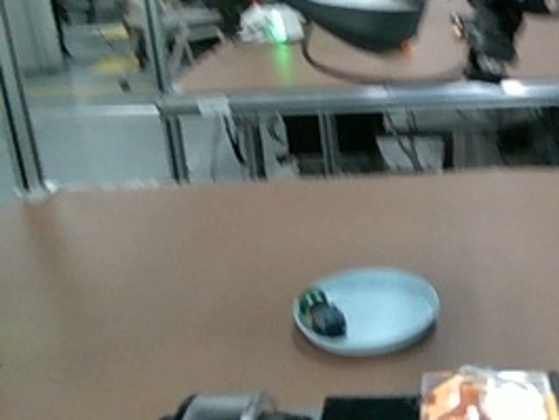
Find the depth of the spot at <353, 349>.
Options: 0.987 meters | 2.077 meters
0.987 meters
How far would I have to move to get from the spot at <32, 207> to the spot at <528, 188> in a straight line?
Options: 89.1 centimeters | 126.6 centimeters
89.1 centimeters
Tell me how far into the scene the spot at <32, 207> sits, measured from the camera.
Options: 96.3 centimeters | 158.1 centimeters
158.1 centimeters
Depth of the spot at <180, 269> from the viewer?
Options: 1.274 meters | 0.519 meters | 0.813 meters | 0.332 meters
1.274 meters
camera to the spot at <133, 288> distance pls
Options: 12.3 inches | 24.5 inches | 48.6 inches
48.6 inches
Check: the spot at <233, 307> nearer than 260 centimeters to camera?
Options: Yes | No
Yes
